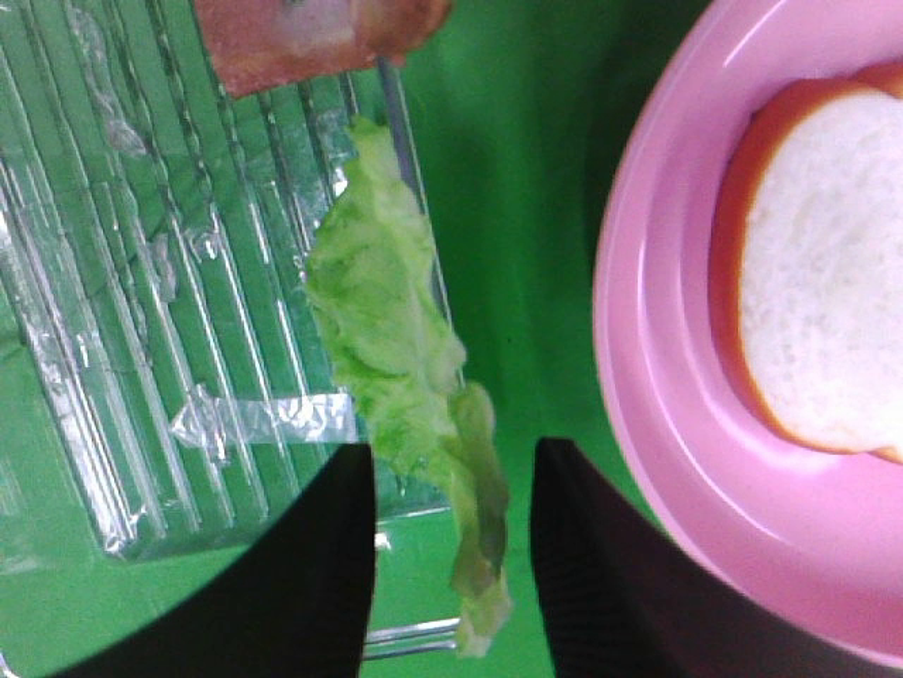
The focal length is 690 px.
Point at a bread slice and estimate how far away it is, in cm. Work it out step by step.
Position in the image: (807, 236)
Edges: (806, 81), (806, 445)
Size in the image = 445 - 81 = 364 px
Real size ≈ 9.2 cm
Distance = focal length · real size / size in the image = 690 · 9.2 / 364 = 17.4 cm
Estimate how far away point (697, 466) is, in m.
0.19
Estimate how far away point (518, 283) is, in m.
0.20
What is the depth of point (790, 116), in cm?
16.6
